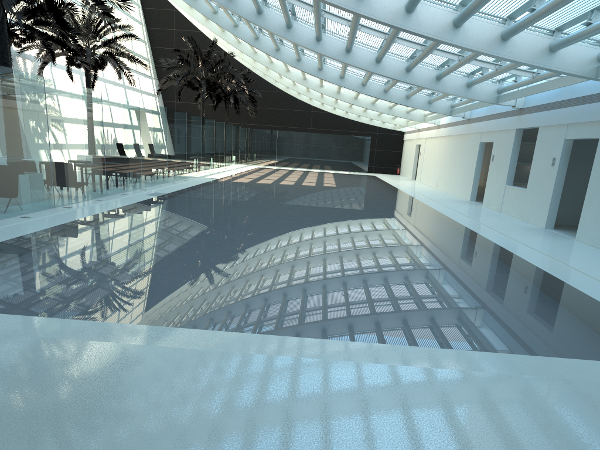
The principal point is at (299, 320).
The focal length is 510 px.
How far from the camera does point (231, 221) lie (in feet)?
37.3

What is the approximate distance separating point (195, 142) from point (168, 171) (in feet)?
14.4

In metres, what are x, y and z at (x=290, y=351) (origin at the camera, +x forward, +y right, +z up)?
(4.39, -0.08, -0.27)

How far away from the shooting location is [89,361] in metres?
3.87

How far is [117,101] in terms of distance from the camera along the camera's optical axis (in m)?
14.2

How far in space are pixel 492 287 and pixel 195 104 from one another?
1479 inches

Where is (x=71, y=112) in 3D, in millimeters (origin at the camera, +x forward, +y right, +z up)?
(11677, -5230, 4751)

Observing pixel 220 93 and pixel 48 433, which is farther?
pixel 220 93

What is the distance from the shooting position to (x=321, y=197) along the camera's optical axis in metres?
18.3

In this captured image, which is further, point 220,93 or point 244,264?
point 220,93

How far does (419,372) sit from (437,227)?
952cm

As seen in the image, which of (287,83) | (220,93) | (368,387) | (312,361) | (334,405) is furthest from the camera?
(220,93)

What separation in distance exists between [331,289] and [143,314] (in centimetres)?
242

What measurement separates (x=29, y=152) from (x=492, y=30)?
935 centimetres

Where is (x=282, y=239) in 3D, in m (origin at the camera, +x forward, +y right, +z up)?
(9.69, -0.34, 1.53)

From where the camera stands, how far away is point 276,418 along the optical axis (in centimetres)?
325

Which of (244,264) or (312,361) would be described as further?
(244,264)

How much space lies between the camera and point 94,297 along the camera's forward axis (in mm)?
5511

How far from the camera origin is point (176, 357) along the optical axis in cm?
405

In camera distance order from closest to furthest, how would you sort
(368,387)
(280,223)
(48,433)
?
(48,433) < (368,387) < (280,223)

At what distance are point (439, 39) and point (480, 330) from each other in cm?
723

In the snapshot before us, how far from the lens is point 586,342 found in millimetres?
5197

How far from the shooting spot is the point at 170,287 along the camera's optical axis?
6.09 m
